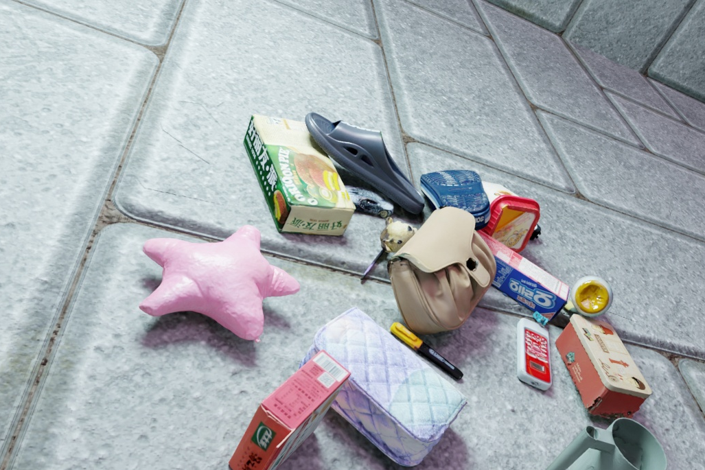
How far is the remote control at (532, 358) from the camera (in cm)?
99.8
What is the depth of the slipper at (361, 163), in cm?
111.4
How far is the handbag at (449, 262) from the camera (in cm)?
94.8
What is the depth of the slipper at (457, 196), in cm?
113.9
